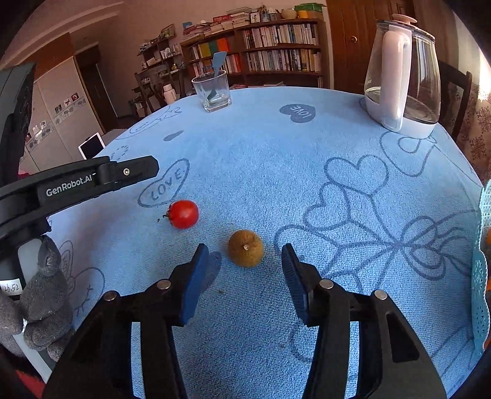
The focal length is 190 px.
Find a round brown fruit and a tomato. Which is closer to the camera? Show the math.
Round brown fruit: pixel (246, 249), depth ≈ 12.1 cm
Tomato: pixel (183, 214), depth ≈ 15.4 cm
Comparison: 12.1 < 15.4
Closer to the camera: round brown fruit
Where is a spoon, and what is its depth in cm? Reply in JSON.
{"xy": [218, 57], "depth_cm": 25.2}
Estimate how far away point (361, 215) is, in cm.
13.7
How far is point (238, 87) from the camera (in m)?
1.827
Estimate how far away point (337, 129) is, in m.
0.227
